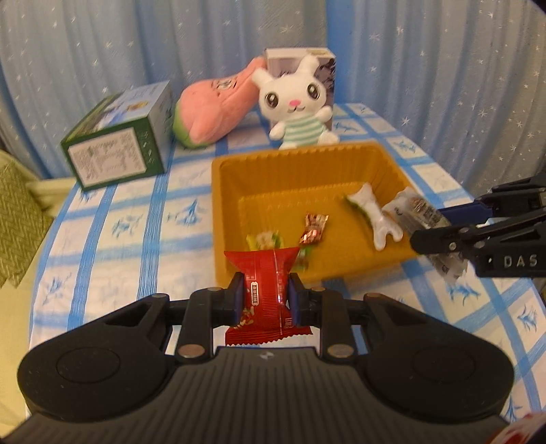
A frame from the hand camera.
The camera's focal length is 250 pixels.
Query: Looking at this photo, would you say the spot at pixel (x=98, y=204) is nearer to the camera than the red snack packet located at (x=264, y=290)?
Result: no
Query: Is it the case that the spot at pixel (x=457, y=271) is closer to the camera than the spot at pixel (x=287, y=25)?
Result: yes
Query: what depth is the spot at pixel (x=436, y=207) at
A rough figure will do. Tell me briefly.
Result: Close to 37 cm.
Query: Which of these two is further from the camera: the spot at pixel (x=104, y=63), the spot at pixel (x=94, y=193)? Tell me briefly.
Result: The spot at pixel (x=104, y=63) is farther.
Query: From the camera, how far is the spot at pixel (x=158, y=303)? A rough figure will do. Tell me briefly.
Result: Depth: 9 cm.
Query: what is distance between the red snack packet located at (x=264, y=290) and the spot at pixel (x=436, y=207)
A rough figure will do. Tell me briefly.
Result: Roughly 38 cm in a straight line.
